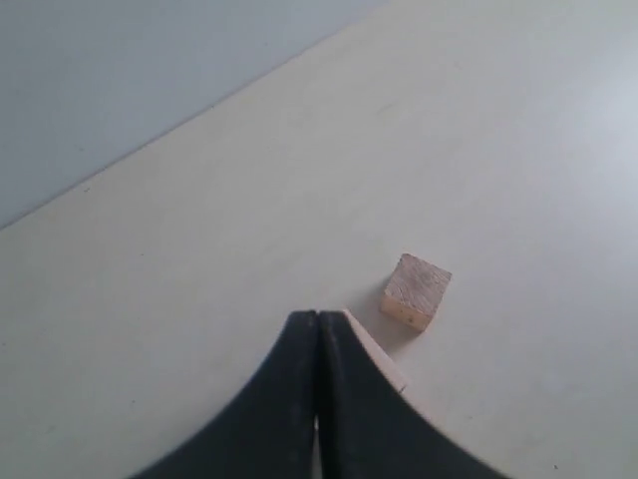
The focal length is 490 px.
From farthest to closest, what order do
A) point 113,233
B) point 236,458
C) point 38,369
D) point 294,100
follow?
point 294,100, point 113,233, point 38,369, point 236,458

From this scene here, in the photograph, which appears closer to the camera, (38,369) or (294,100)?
(38,369)

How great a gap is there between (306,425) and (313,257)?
0.452 m

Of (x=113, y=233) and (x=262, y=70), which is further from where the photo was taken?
(x=262, y=70)

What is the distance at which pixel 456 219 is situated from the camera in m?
0.541

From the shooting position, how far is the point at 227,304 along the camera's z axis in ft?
1.643

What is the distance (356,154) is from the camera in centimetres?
58.3

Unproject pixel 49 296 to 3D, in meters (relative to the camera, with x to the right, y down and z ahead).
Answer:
(-0.275, 0.081, 0.508)

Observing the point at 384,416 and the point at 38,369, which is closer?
the point at 384,416

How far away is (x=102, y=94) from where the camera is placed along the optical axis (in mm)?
500

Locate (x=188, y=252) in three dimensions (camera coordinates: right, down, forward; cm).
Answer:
(-13.8, 3.8, 52.8)

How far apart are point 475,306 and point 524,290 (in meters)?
0.055

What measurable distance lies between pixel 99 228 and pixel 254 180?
0.584 ft

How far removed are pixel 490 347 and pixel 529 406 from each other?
0.059m

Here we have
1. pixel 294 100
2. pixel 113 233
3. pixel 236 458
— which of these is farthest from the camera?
pixel 294 100

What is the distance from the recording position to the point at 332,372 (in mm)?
88

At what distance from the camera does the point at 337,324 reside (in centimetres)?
10.7

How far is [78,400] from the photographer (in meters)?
0.462

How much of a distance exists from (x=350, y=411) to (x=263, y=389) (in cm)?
1.5

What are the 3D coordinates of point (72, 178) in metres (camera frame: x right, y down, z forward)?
(-0.275, -0.044, 0.557)

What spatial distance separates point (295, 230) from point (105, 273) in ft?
0.672

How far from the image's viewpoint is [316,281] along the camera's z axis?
0.511 meters

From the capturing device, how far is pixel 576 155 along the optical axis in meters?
0.576
